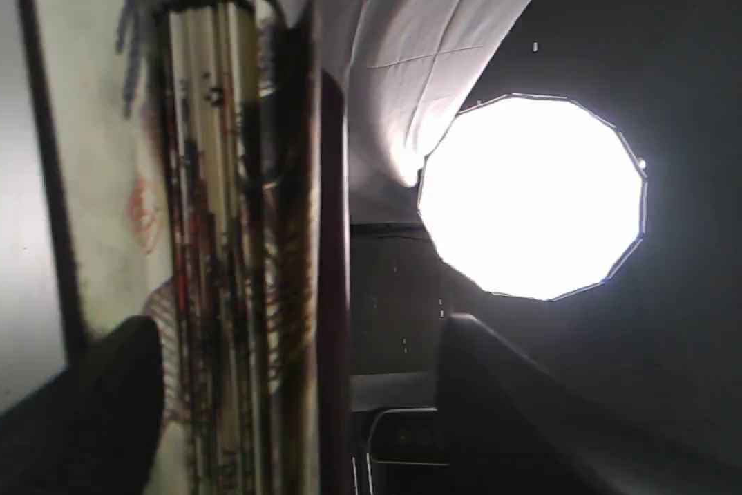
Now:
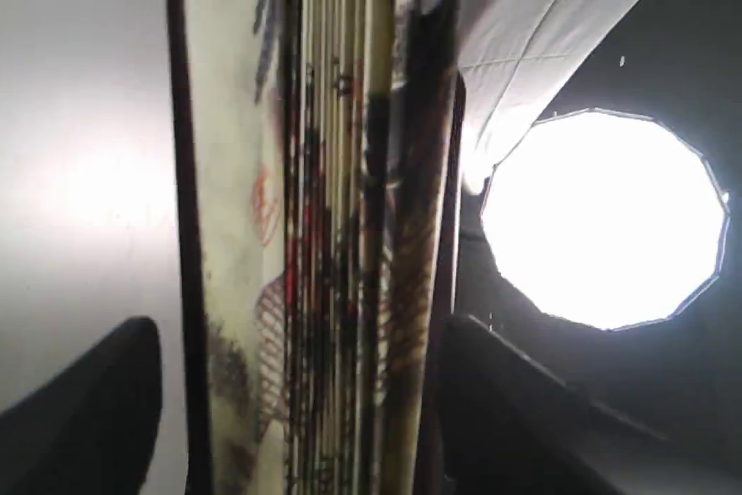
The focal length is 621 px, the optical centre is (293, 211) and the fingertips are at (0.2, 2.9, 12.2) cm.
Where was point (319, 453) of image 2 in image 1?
[221, 448]
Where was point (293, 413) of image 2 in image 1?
[194, 414]
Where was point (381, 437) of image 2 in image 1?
[280, 424]
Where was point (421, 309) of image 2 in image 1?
[306, 296]
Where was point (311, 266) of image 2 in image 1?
[200, 270]
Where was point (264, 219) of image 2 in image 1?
[145, 227]
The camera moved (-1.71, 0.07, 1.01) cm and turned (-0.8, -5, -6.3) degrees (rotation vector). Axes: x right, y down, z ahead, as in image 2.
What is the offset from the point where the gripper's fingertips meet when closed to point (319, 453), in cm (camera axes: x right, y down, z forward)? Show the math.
Same point in image 1: (221, 448)
Lens distortion: small
Without the rotation = (221, 448) rotated by (0.8, 5, 6.3) degrees = (251, 430)
Disparity in x = 251 - 319 = -68 px
Pixels from centre = 251 - 293 = -42 px
Depth = (focal length * move right - pixels from centre * move ahead) / disparity = (621 * (-1.71) - (-42) * 1.01) / (-68) = (-1061.91 - (-42.42)) / (-68) = -1019.49 / (-68) = 15.0 cm
Right of the camera = (x - centre x) * depth / focal length = (319 - 293) * 15.0 / 621 = 0.6 cm
Down from the camera = (y - centre y) * depth / focal length = (453 - 211) * 15.0 / 621 = 5.8 cm
From the fingertips = (right, down, depth) - fingertips = (0.6, 5.8, 15.0) - (0.2, 2.9, 12.2) = (0.4, 2.9, 2.8) cm
Between the fingers? no
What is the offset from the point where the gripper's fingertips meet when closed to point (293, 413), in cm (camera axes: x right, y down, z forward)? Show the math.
Same point in image 1: (194, 414)
Lens distortion: small
Without the rotation = (194, 414) rotated by (0.8, 5, 6.3) degrees = (228, 393)
Disparity in x = 228 - 293 = -65 px
Pixels from centre = 228 - 293 = -65 px
Depth = (focal length * move right - pixels from centre * move ahead) / disparity = (621 * (-1.71) - (-65) * 1.01) / (-65) = (-1061.91 - (-65.65)) / (-65) = -996.26 / (-65) = 15.3 cm
Right of the camera = (x - centre x) * depth / focal length = (293 - 293) * 15.3 / 621 = 0.0 cm
Down from the camera = (y - centre y) * depth / focal length = (413 - 211) * 15.3 / 621 = 5.0 cm
From the fingertips = (right, down, depth) - fingertips = (0.0, 5.0, 15.3) - (0.2, 2.9, 12.2) = (-0.2, 2.1, 3.1) cm
Between the fingers? no
